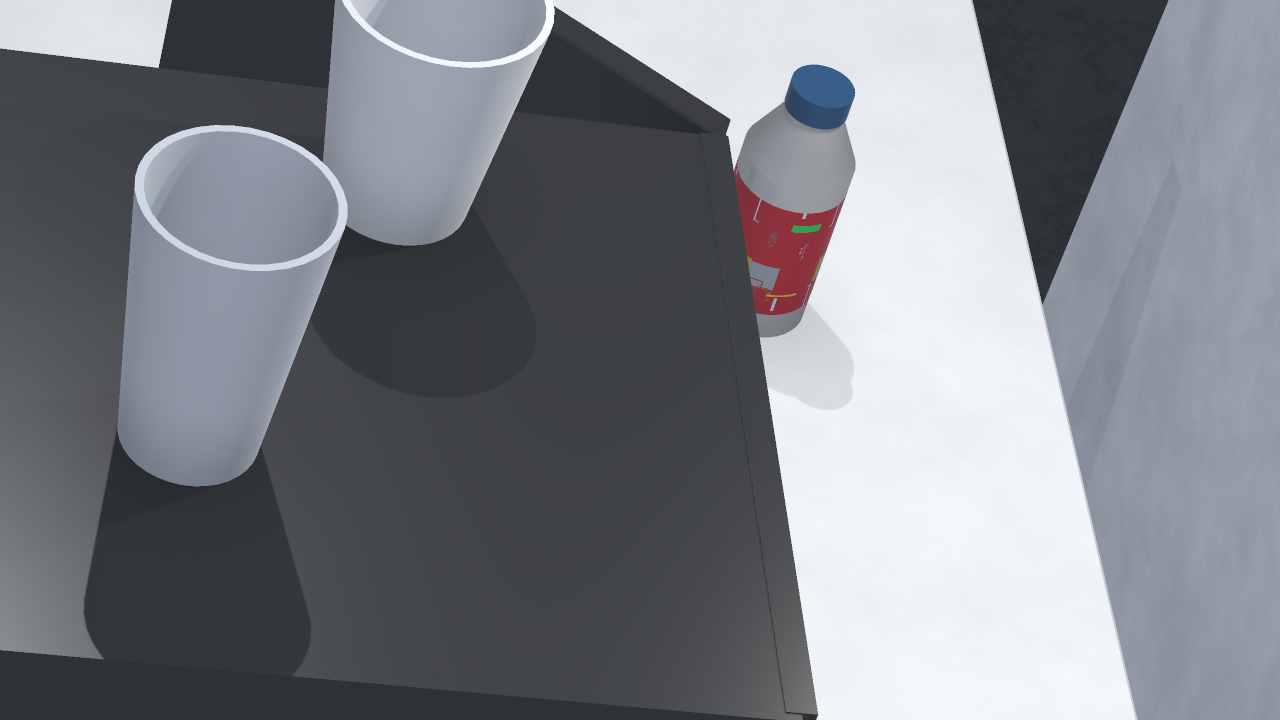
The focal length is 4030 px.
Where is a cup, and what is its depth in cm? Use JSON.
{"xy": [215, 311], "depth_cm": 130.2}
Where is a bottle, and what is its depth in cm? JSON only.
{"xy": [794, 192], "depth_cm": 184.3}
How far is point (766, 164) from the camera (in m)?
1.843
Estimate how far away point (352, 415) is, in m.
1.412
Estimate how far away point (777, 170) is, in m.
1.841
